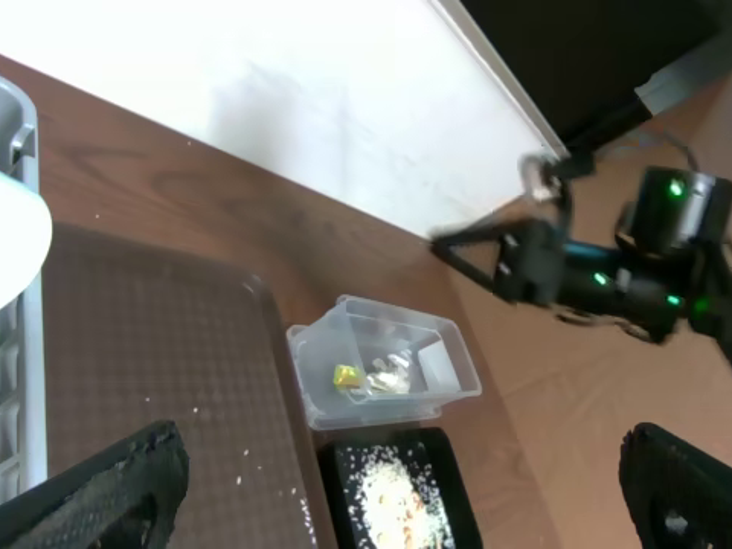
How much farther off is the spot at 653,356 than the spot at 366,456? 11.9in.
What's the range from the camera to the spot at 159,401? 18.3in.
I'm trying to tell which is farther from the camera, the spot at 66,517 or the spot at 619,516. The spot at 619,516.
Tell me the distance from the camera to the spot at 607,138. 43.4in.
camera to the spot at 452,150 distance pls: 36.4in.
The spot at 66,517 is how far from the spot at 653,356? 42.2in.
